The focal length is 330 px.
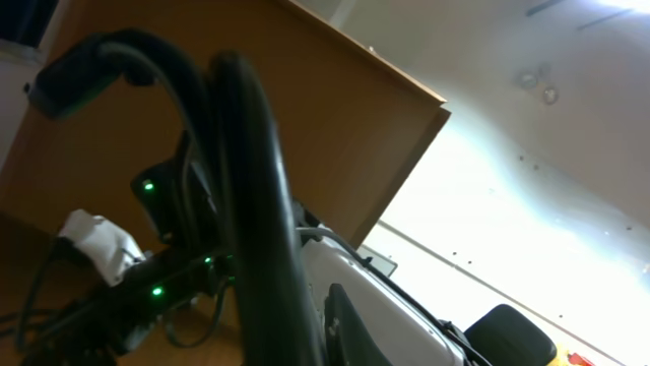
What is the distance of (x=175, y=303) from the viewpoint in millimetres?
316

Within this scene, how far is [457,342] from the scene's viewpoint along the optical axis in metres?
0.306

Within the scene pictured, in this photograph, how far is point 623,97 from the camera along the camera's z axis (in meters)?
2.370

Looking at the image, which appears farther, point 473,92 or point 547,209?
point 547,209

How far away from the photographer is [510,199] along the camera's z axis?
8.411 feet

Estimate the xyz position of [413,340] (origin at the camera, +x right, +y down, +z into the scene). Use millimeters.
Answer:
(74, 132, 277)

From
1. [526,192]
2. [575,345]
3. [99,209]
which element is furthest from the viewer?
[575,345]

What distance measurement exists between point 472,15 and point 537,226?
65.91 inches

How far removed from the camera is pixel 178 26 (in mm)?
749

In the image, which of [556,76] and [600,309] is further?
[600,309]

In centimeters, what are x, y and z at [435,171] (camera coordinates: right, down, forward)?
(83.6, -9.5, 251.9)

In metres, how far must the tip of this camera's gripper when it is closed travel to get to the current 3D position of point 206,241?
0.236

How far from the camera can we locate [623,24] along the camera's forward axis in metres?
2.291

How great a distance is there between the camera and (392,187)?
0.818 m

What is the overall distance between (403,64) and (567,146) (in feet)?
4.613

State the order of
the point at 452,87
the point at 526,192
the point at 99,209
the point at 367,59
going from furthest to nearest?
the point at 526,192, the point at 452,87, the point at 99,209, the point at 367,59

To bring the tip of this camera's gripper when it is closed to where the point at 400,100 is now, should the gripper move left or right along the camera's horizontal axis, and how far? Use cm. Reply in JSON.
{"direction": "right", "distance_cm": 17.6}

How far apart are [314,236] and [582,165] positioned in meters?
2.949

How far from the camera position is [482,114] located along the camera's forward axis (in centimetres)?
242.2

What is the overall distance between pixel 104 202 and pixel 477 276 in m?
2.682

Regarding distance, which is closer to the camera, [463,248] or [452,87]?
[452,87]

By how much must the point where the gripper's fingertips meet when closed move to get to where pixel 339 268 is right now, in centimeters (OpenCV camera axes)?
(1.3, 4.1, 19.5)

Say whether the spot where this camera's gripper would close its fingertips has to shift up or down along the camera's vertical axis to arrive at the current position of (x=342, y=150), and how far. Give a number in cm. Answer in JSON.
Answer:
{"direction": "up", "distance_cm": 11.3}

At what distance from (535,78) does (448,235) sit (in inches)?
51.96

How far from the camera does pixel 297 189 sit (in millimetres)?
816

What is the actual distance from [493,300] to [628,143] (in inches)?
61.33

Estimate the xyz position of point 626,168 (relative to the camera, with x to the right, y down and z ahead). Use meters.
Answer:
(2.274, -0.117, 2.470)
